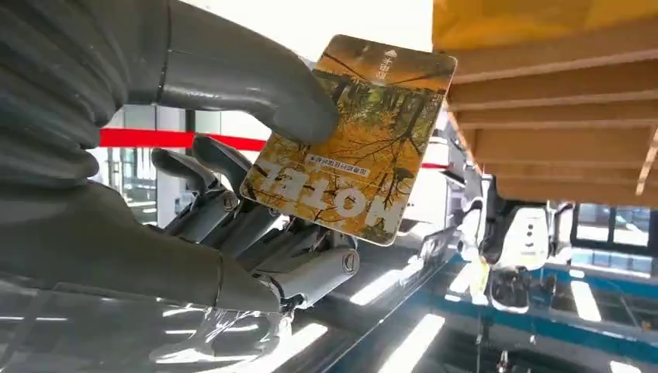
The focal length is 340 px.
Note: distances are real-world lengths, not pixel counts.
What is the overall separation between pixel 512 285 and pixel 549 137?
6.931ft

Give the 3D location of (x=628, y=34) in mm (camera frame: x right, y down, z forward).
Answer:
(123, -63, 136)

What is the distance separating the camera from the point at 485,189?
198.4 centimetres

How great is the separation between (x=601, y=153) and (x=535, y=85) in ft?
0.266

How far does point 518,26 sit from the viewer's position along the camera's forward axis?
162 millimetres

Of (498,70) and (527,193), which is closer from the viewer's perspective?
(498,70)

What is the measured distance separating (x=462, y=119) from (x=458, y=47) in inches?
2.20

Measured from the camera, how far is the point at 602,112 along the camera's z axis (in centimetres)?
18.7

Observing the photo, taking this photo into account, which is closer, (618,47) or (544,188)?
(618,47)

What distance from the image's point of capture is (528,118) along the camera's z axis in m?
0.208

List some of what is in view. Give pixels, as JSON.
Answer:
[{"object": "card", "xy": [354, 135]}]

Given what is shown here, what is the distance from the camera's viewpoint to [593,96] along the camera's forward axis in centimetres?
16.8

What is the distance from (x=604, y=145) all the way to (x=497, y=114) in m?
0.073

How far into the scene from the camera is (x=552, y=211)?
1.915 m

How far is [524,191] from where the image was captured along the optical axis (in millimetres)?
291

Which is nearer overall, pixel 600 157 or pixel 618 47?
pixel 618 47

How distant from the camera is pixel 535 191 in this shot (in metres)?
0.285

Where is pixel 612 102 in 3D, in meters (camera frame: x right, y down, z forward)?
(0.157, -0.048, 0.184)
